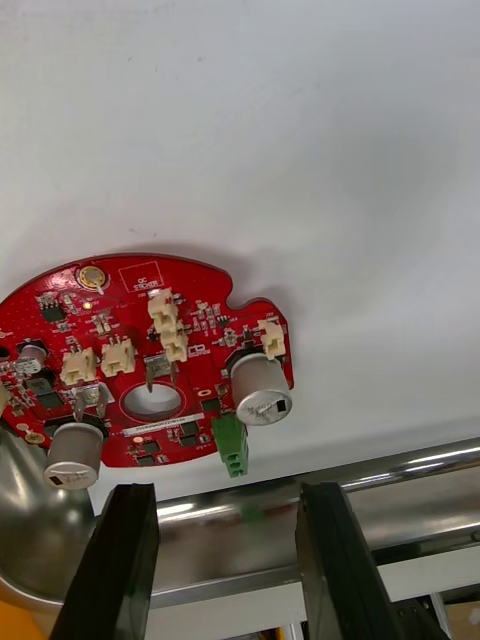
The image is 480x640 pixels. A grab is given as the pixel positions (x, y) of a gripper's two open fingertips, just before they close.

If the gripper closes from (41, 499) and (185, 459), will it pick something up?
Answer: No

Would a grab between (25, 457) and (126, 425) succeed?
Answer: Yes

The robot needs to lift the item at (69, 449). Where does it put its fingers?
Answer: [[18, 453], [128, 421]]

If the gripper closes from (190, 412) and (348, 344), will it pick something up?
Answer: Yes

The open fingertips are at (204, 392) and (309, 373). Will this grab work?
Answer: Yes

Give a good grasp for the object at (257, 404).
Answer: [[154, 379], [351, 366]]

